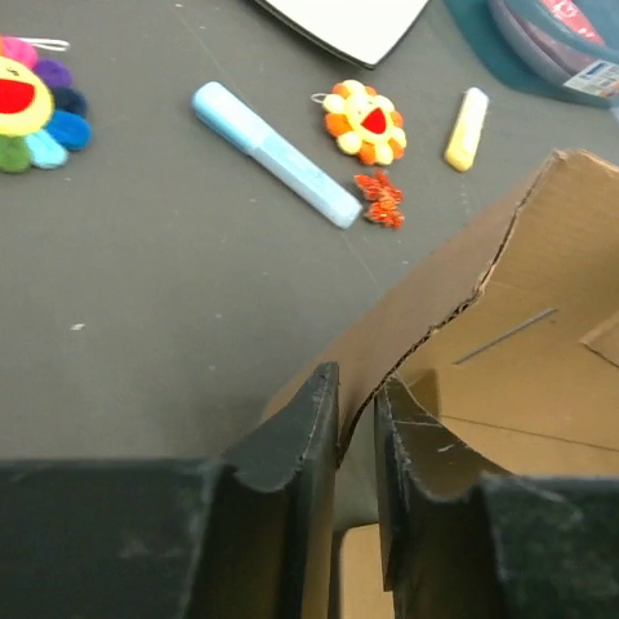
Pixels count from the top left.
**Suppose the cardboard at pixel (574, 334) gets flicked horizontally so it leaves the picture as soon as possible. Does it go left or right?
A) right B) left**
A) right

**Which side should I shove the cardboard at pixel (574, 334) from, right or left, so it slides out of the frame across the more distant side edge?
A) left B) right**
B) right

